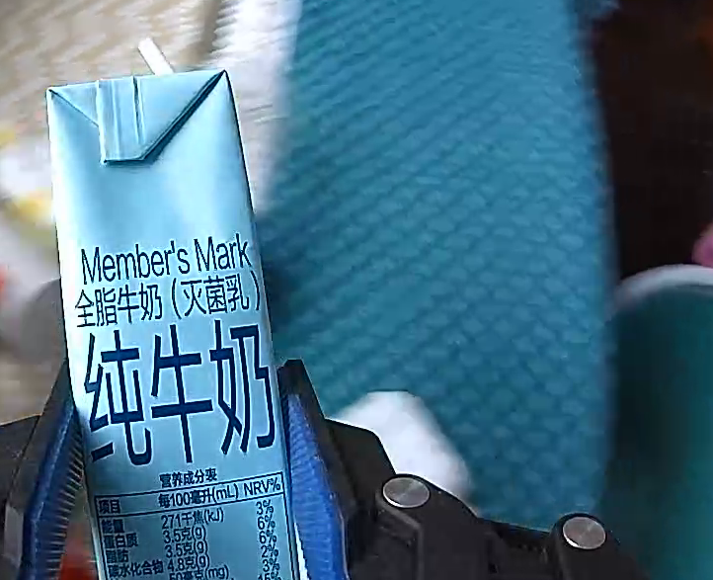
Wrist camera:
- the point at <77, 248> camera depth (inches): 4
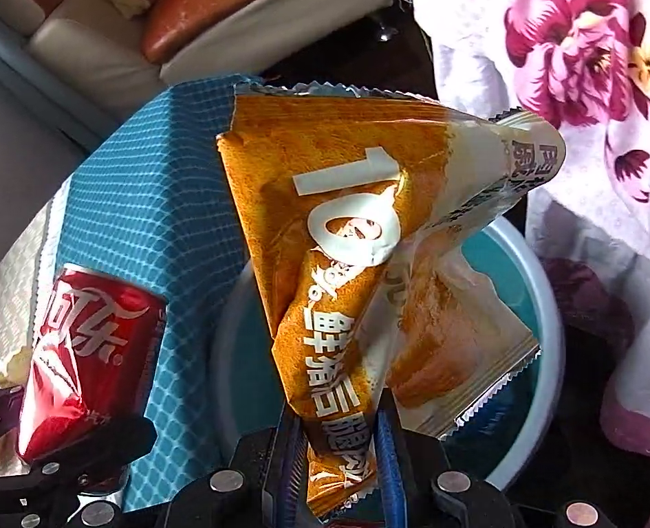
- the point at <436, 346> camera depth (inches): 5
